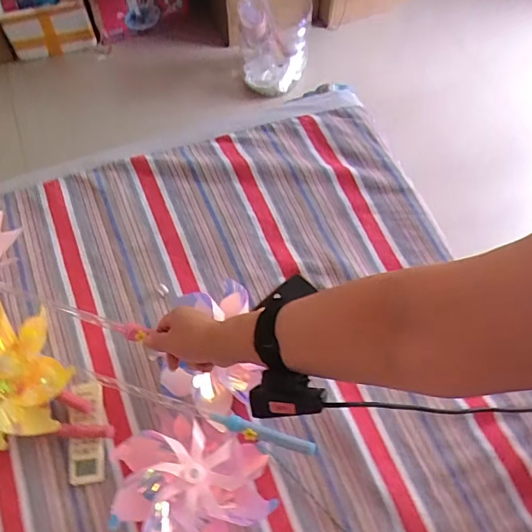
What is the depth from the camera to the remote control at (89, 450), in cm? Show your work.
Edges: (88, 381), (86, 485)
Actual size across the view: about 14.7 cm
Size in pixels = sqrt((88 - 86)^2 + (485 - 381)^2) = 104 px
Focal length: about 450 px
Distance = focal length * actual size / size in pixels = 450 * 14.7 / 104 = 63.6 cm
